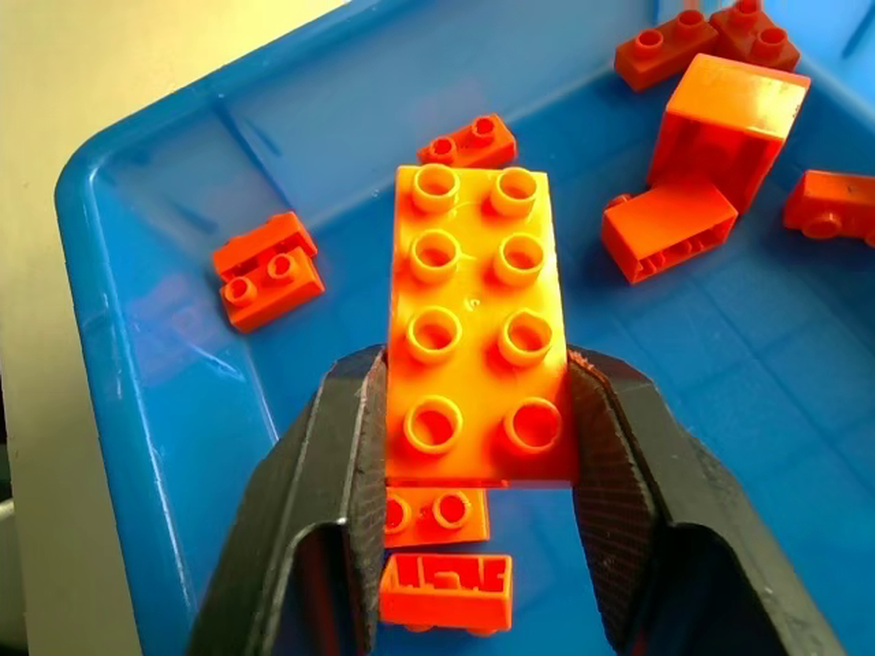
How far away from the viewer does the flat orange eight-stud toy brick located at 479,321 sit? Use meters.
0.094 m.
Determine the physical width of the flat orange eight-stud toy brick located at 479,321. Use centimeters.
3.0 cm.
